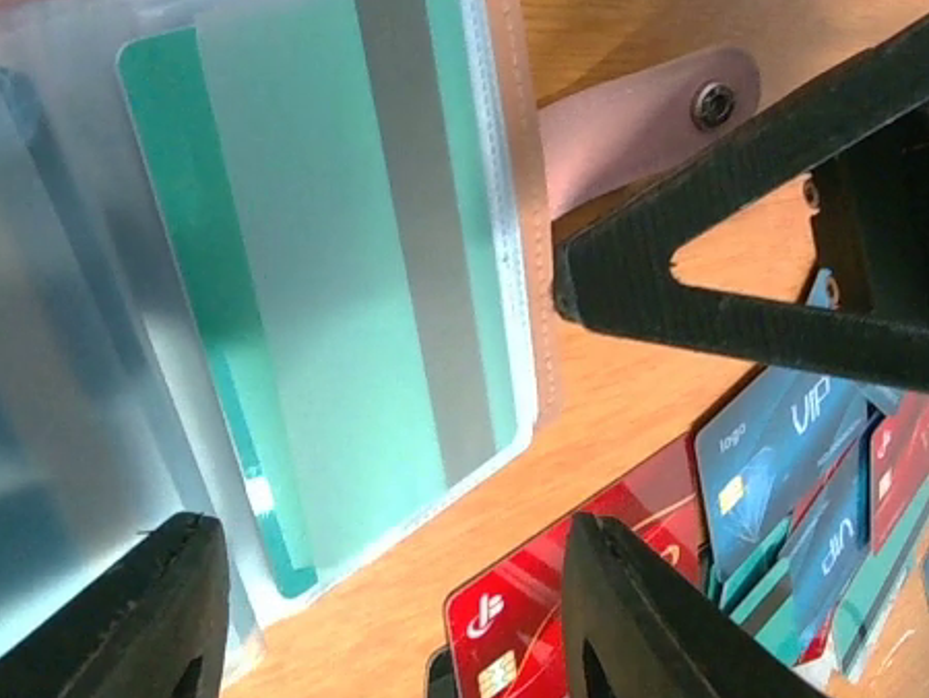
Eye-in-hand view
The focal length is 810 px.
Question: When a scanner sweeps this picture from top to bottom, does it reach the red card at (504, 620) later than the teal VIP card at (306, 124)?
Options: no | yes
Answer: yes

Question: If this image were projected onto a thin translucent screen, which side of the teal VIP card at (306, 124) would the red card at (504, 620) seem to be on, right or left, to someone standing beside the projector?
Options: left | right
Answer: right

Question: If the teal VIP card at (306, 124) were moved slightly rightward in the frame, would it get farther from the red card at (504, 620) in the image?
Options: yes | no
Answer: no

